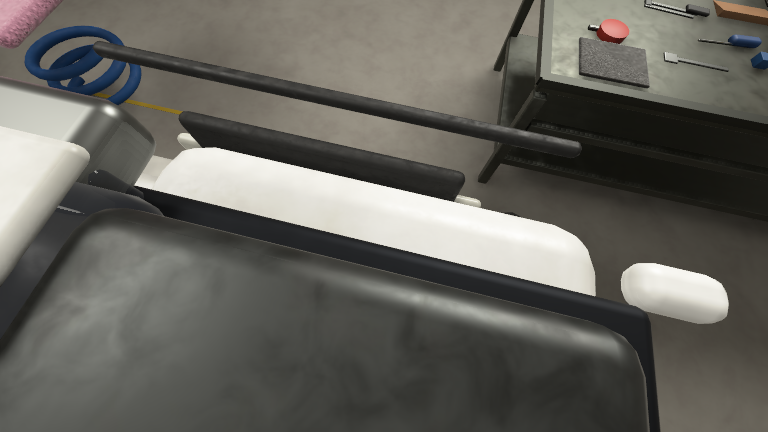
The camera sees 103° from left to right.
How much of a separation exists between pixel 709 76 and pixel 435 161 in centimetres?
130.2

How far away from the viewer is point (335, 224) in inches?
32.21

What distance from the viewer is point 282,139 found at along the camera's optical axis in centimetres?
106.0

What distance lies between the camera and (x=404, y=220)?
82.8 centimetres

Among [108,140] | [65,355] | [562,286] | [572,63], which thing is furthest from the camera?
[572,63]

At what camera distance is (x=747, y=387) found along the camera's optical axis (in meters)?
1.61

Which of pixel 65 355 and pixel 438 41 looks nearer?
pixel 65 355

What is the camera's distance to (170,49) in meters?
2.38

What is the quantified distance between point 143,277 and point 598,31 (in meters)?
1.79

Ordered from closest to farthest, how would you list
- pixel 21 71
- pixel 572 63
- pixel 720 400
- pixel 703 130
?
pixel 572 63 < pixel 720 400 < pixel 703 130 < pixel 21 71

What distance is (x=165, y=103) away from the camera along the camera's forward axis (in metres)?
2.18

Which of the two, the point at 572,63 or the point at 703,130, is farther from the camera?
the point at 703,130

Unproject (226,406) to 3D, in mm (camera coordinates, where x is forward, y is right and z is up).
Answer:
(281, -145, -175)

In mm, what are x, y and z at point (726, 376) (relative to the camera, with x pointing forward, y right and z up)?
(1625, 1822, -854)

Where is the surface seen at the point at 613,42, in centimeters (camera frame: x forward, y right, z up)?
(131.6, 98.9, 74.8)

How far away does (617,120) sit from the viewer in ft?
6.13

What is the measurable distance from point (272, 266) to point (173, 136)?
2.27 meters

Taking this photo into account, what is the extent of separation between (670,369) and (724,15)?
1758 mm

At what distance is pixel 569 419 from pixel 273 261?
331mm

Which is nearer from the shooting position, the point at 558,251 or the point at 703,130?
the point at 558,251

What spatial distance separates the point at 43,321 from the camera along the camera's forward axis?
0.30m

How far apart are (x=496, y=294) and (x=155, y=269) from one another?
502 millimetres

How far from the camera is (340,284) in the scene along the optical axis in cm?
32.9
